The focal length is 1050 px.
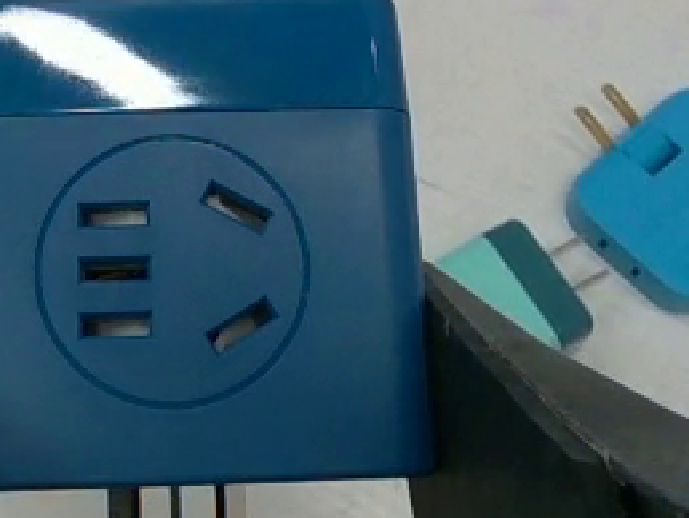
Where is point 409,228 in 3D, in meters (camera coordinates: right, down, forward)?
(0.007, -0.004, 0.124)

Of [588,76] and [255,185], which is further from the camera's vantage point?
[588,76]

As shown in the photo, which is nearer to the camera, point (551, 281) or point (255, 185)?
point (255, 185)

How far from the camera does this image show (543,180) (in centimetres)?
36.1

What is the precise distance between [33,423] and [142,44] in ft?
0.146

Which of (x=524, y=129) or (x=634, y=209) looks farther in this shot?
(x=524, y=129)

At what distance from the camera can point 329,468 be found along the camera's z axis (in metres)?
0.119

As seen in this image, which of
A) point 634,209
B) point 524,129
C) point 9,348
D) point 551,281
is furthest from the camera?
point 524,129

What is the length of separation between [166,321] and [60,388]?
14 millimetres

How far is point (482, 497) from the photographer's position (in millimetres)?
110

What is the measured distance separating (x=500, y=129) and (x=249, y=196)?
0.260 m

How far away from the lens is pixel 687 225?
13.34 inches

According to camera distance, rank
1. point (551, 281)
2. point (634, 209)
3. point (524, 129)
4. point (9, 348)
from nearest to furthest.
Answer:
point (9, 348) < point (551, 281) < point (634, 209) < point (524, 129)

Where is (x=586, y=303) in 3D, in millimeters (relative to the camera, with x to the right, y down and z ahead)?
(74, 13, 345)

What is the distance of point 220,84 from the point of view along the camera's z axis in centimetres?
11.9

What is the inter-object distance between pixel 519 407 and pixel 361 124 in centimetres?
4.0

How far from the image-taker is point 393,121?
0.405 feet

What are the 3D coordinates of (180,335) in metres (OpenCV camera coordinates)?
(-0.018, 0.008, 0.116)

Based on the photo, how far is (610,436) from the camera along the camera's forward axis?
3.55 inches

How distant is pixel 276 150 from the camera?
0.119 m

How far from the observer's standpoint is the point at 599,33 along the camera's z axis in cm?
38.3

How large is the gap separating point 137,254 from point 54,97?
0.067 feet
